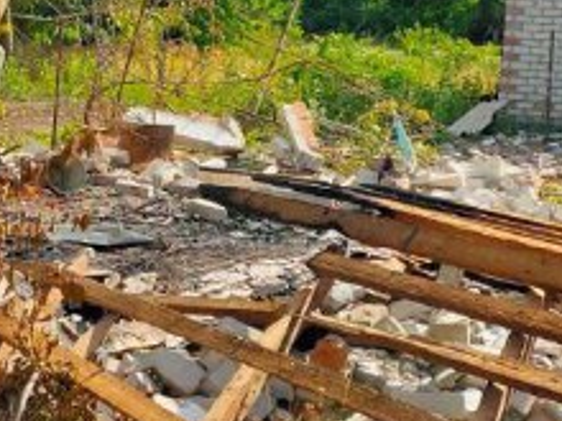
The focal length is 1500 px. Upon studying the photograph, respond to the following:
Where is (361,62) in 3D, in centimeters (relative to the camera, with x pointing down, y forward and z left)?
(-223, 2306, -118)

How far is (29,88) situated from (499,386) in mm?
15101

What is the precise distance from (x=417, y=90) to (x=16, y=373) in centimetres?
1551

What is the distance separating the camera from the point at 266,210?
19.3 ft

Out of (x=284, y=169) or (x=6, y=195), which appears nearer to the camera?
(x=6, y=195)

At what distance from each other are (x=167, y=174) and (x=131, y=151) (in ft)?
2.49

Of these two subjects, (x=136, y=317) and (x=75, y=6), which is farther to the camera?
(x=75, y=6)

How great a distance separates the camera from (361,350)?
625 cm

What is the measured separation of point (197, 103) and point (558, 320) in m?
12.4

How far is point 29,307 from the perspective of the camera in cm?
509

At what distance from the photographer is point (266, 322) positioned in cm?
535

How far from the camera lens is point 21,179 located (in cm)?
489

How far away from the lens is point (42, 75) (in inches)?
750

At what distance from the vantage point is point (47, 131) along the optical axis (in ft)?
47.0

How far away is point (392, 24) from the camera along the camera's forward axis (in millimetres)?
37418

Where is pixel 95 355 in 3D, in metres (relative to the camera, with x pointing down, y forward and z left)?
(0.52, 5.36, 0.67)

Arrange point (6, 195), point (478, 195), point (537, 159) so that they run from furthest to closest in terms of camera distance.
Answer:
1. point (537, 159)
2. point (478, 195)
3. point (6, 195)

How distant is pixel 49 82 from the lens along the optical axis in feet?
62.7

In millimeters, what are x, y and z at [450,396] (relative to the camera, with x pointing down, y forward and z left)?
(642, 5255, -575)

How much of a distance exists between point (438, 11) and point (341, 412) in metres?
31.7

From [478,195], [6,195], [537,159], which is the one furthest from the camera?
[537,159]

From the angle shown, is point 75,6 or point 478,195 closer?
point 478,195

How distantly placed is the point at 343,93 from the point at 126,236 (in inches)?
418
